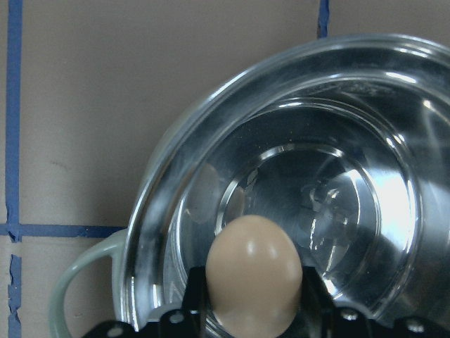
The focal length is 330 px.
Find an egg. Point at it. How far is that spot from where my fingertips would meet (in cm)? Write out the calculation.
Where the fingertips would meet: at (252, 287), depth ≈ 16.0 cm
Egg: at (254, 265), depth ≈ 13.0 cm
Ahead = object depth − fingertip depth = 13.0 − 16.0 = -3.0 cm
Right of the fingertips ≈ -0.2 cm
Down from the fingertips ≈ -2.0 cm
Total distance = √(ahead² + right² + down²) = √((-3.0)² + (-0.2)² + (-2.0)²) = 3.6 cm
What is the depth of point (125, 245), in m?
0.14
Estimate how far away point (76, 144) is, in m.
0.26
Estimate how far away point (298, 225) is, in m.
0.26
